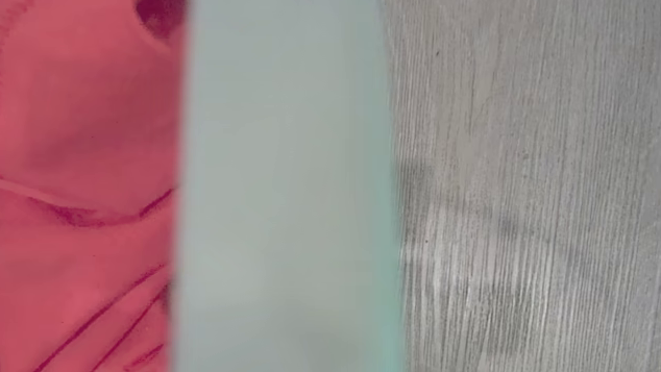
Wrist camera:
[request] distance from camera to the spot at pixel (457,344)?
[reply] about 34.9 centimetres
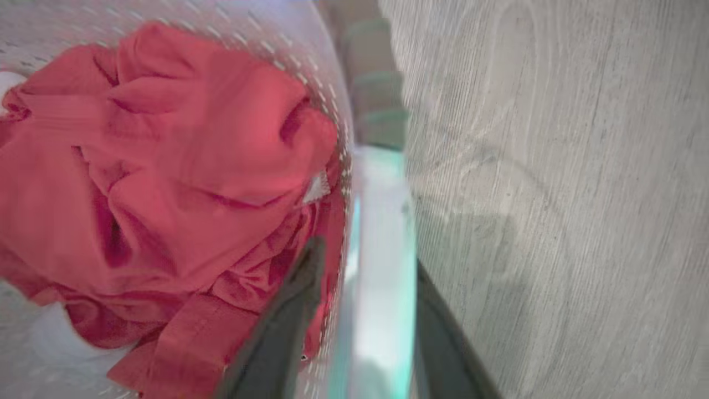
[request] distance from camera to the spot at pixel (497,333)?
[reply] about 21.5 centimetres
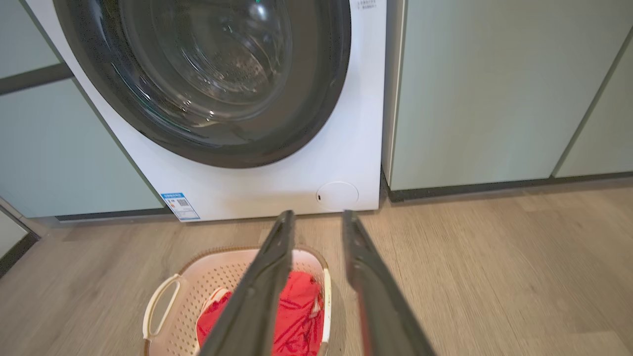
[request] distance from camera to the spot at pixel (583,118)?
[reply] about 52.7 centimetres
